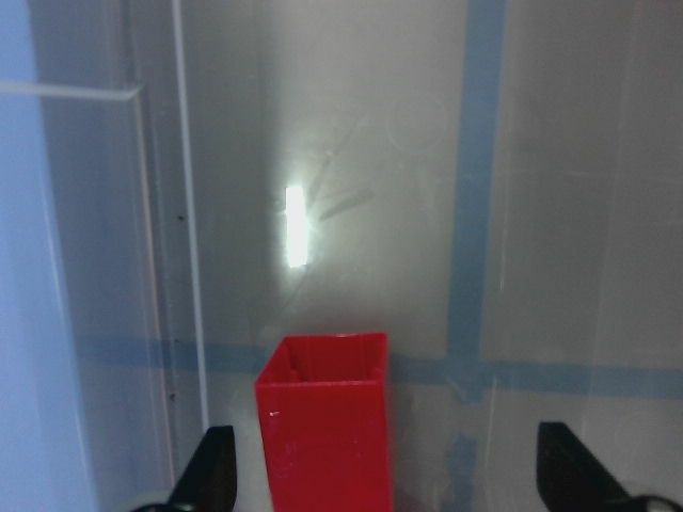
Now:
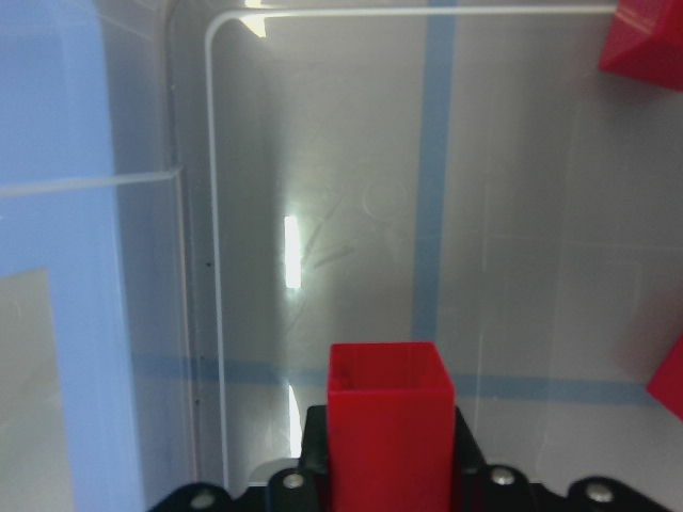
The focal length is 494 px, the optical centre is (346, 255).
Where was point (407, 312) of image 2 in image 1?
[444, 278]
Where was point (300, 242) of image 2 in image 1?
[301, 186]
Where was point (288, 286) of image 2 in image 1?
[287, 245]
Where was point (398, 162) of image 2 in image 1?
[436, 71]
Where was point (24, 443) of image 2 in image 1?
out of view
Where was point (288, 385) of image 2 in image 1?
hidden
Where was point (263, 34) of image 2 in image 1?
out of view
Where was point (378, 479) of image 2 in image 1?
out of view
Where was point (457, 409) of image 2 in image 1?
on the gripper
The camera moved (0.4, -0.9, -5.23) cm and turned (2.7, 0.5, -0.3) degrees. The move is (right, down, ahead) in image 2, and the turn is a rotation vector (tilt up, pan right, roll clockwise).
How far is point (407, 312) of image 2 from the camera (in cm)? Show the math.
Same point in image 1: (444, 278)
Lens distortion: small
Without the rotation = (444, 278) rotated by (-2.7, -0.5, 0.3) degrees = (440, 302)
Shift in x = 440 - 407 = 33 px
Pixels from centre = 440 - 346 = 94 px
Depth = (focal length * move right - pixels from centre * move ahead) / shift = (494 * 0.4 - 94 * (-5.23)) / 33 = (197.6 - (-491.62)) / 33 = 689.22 / 33 = 20.9 cm
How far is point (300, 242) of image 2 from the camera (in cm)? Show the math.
Same point in image 1: (301, 186)
Lens distortion: small
Without the rotation = (301, 186) rotated by (-2.7, -0.5, 0.3) degrees = (297, 209)
Shift in y = 209 - 242 = -33 px
Pixels from centre = 209 - 255 = -46 px
Depth = (focal length * move down - pixels from centre * move ahead) / shift = (494 * (-0.9) - (-46) * (-5.23)) / (-33) = (-444.6 - 240.58) / (-33) = -685.18 / (-33) = 20.8 cm
